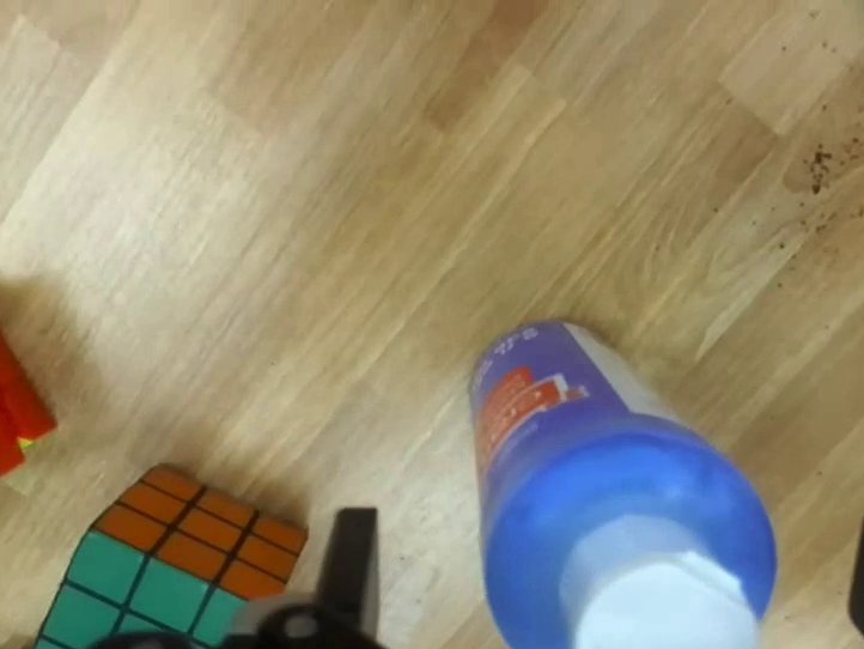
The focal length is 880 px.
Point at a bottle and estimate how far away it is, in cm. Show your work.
Pixel: (627, 490)
Edge pixels: (504, 640), (699, 434)
Apparent size = √((699 − 504)² + (640 − 434)²) = 284 px
True size ≈ 4.8 cm
Distance = focal length × true size / apparent size = 880 × 4.8 / 284 = 14.9 cm
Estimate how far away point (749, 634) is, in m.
0.125
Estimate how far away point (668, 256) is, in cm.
26.6
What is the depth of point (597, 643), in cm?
12.4
